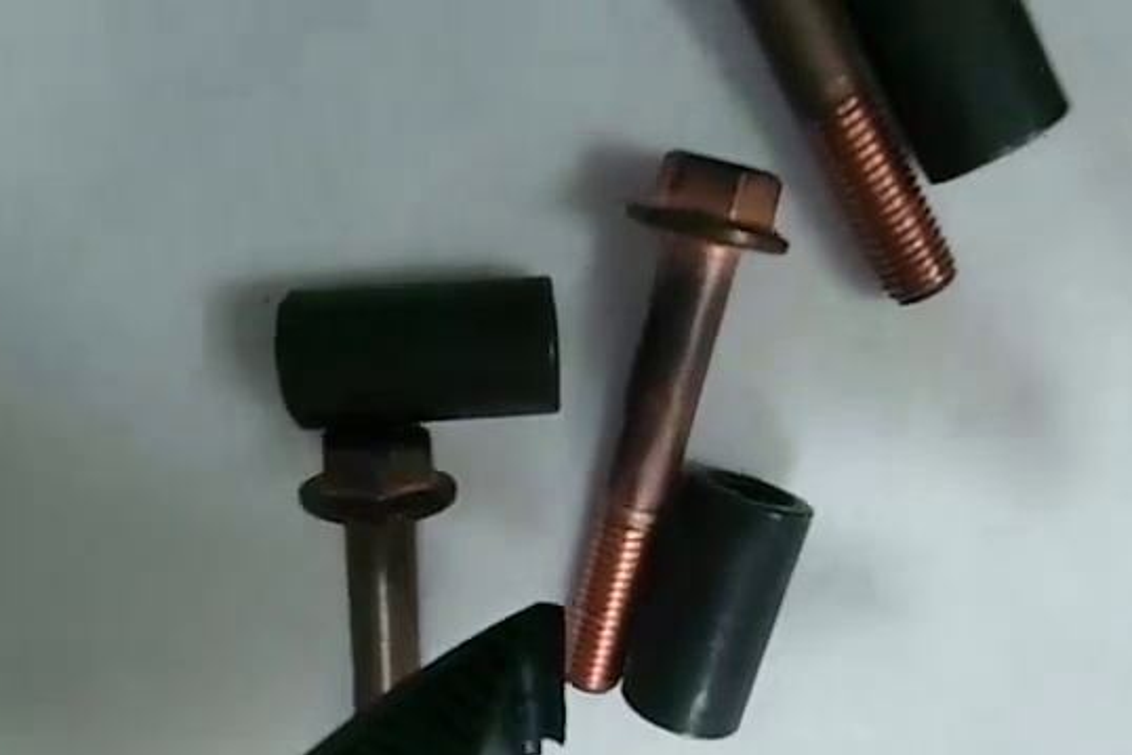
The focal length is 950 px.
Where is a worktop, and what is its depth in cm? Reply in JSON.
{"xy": [188, 127], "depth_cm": 12.3}
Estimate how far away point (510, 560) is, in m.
0.14
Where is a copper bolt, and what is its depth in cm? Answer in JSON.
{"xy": [674, 411], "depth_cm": 12.5}
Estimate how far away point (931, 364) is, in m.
0.13
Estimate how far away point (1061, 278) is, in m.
0.13
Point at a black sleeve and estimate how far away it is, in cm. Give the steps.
Pixel: (716, 600)
Edge pixels: (663, 726), (751, 479)
Size in pixels = √((751 − 663)² + (726 − 479)²) = 262 px
Actual size ≈ 3.7 cm
Depth = focal length × actual size ÷ size in pixels = 950 × 3.7 ÷ 262 = 13.4 cm
